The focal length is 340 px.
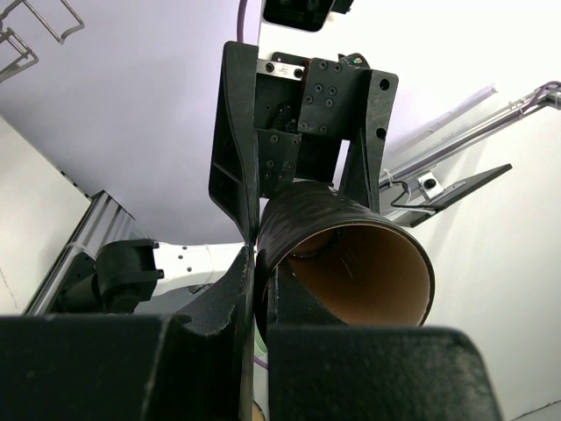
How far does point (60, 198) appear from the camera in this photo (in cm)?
59.6

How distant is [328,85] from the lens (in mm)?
232

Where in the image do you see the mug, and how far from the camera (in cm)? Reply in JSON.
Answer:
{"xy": [351, 254], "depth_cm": 18.2}

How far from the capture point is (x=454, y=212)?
991 mm

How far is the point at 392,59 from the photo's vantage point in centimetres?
68.3

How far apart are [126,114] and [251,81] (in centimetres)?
52.0

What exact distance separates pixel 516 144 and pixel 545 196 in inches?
9.57

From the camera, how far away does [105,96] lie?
0.615 m

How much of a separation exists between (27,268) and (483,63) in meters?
0.918

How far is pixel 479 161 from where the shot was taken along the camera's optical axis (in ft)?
2.945

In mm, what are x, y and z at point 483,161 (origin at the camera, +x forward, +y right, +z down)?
(900, 540, -135)

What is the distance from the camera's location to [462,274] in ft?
3.735

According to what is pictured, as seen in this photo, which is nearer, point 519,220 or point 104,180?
point 104,180

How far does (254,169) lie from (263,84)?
0.262ft

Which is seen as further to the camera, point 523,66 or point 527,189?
point 527,189

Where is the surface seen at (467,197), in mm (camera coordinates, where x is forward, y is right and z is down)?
(970, 536, -43)

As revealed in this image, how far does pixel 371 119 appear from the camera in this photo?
22.4cm

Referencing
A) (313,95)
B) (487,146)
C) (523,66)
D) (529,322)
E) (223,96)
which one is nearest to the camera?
(223,96)
